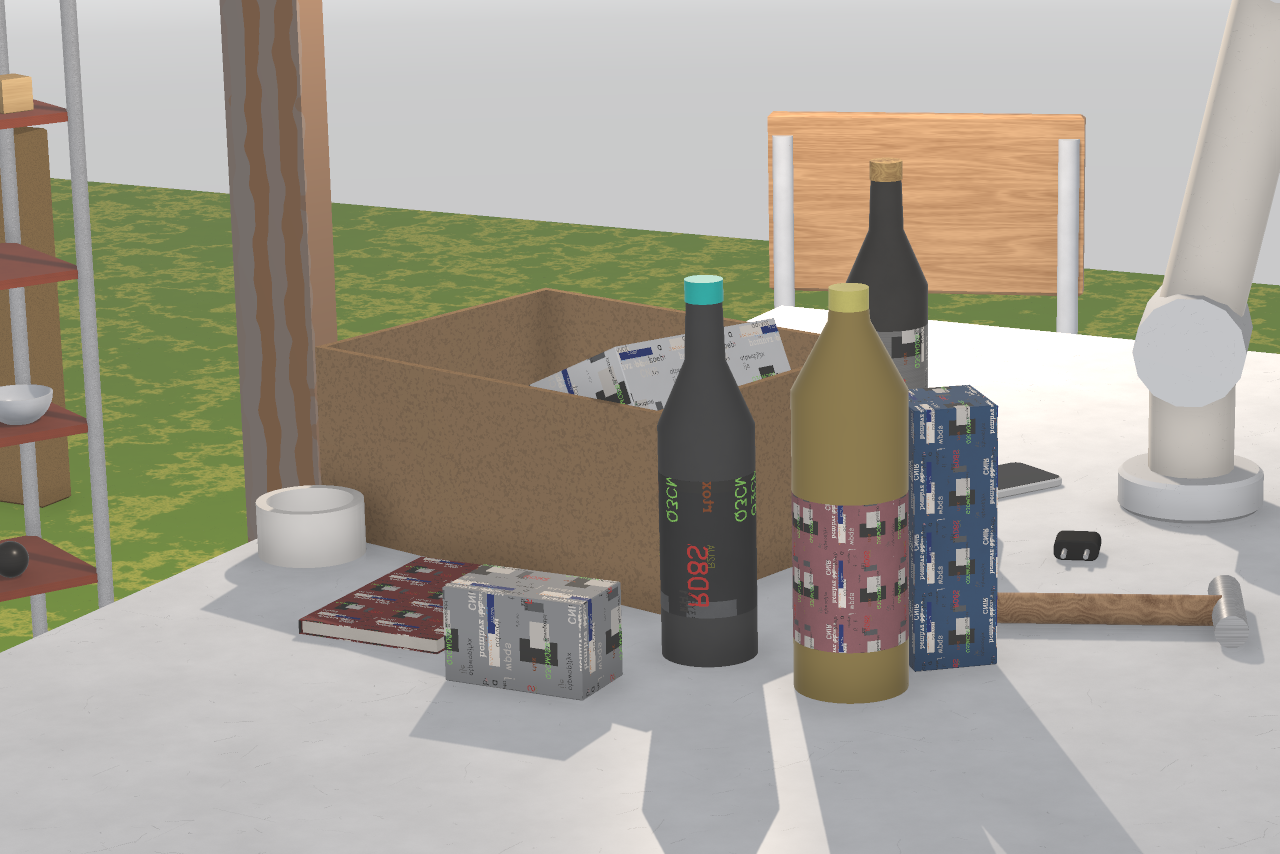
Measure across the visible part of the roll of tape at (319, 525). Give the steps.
Actual size ≈ 9.2 cm
Edge pixels: (257, 528), (364, 524)
Apparent size = √((364 - 257)² + (528 - 524)²) = 107 px
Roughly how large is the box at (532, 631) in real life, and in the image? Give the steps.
Actual size ≈ 13.8 cm
Edge pixels: (444, 620), (621, 643)
Apparent size = √((621 - 444)² + (643 - 620)²) = 178 px
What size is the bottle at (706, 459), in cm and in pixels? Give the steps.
Actual size ≈ 30.6 cm
Edge pixels: (703, 275), (710, 666)
Apparent size = √((710 - 703)² + (666 - 275)²) = 391 px
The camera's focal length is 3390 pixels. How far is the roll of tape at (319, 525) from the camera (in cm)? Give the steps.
Distance from the camera = focal length × actual size / apparent size = 3390 × 9.2 / 107 = 291.5 cm
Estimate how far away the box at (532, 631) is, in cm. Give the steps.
Distance from the camera = focal length × actual size / apparent size = 3390 × 13.8 / 178 = 262.8 cm
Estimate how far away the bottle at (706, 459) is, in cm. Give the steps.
Distance from the camera = focal length × actual size / apparent size = 3390 × 30.6 / 391 = 265.3 cm
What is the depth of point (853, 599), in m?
2.530
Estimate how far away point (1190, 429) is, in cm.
299.8
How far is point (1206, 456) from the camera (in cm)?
300.4
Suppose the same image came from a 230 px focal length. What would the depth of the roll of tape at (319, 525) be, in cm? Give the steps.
Distance from the camera = focal length × actual size / apparent size = 230 × 9.2 / 107 = 19.8 cm
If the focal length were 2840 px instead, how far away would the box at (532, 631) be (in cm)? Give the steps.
Distance from the camera = focal length × actual size / apparent size = 2840 × 13.8 / 178 = 220.2 cm
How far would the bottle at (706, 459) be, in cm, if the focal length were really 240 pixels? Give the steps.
Distance from the camera = focal length × actual size / apparent size = 240 × 30.6 / 391 = 18.8 cm
